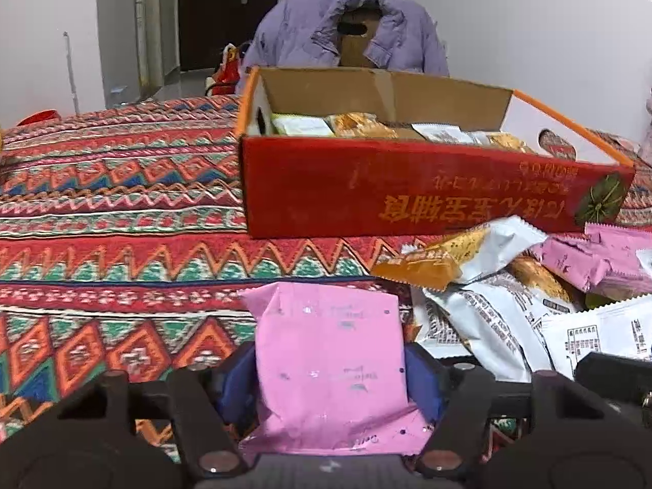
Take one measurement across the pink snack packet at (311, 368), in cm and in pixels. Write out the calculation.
Actual span ~ 5.4 cm
Endpoints: (256, 368), (405, 369)
Span in the image = sqrt((405 - 256)**2 + (369 - 368)**2) = 149 px
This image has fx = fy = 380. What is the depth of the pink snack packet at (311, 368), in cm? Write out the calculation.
Depth = focal length * actual span / span in the image = 380 * 5.4 / 149 = 13.8 cm
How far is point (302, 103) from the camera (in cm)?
39.7
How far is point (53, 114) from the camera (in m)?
1.979
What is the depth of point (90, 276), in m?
0.200
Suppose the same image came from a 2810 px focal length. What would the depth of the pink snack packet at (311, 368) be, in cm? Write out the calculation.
Depth = focal length * actual span / span in the image = 2810 * 5.4 / 149 = 101.8 cm
